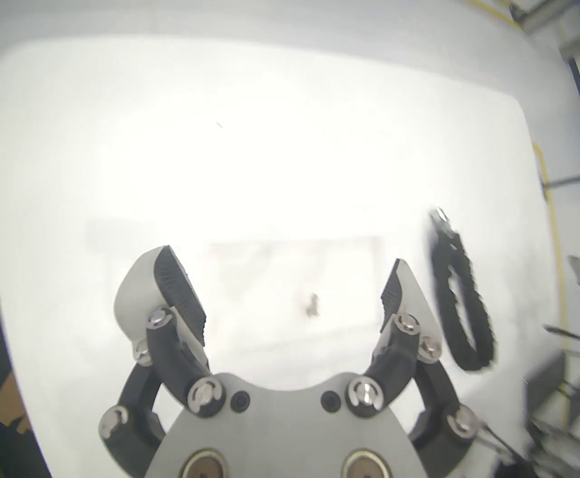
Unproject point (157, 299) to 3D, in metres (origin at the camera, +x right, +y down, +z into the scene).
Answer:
(-0.054, 0.021, 0.089)

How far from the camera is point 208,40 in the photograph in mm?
258

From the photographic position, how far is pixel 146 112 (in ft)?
0.76

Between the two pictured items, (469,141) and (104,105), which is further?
(469,141)

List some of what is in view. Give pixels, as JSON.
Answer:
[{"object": "chain lock", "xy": [462, 294]}]

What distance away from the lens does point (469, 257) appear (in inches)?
15.02

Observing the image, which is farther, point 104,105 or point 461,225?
point 461,225

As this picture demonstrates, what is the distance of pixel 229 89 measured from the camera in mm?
263

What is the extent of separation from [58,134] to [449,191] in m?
0.55

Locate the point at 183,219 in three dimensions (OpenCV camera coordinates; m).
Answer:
(-0.114, -0.032, 0.238)

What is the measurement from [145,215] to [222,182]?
0.301 ft

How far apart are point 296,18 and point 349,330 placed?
459mm

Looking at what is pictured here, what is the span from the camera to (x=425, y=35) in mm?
390

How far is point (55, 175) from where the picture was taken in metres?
0.20

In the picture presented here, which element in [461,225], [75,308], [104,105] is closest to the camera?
[75,308]

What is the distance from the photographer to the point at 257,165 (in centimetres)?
26.9

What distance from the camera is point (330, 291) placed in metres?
0.28

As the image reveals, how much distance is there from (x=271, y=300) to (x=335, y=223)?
5.26 inches
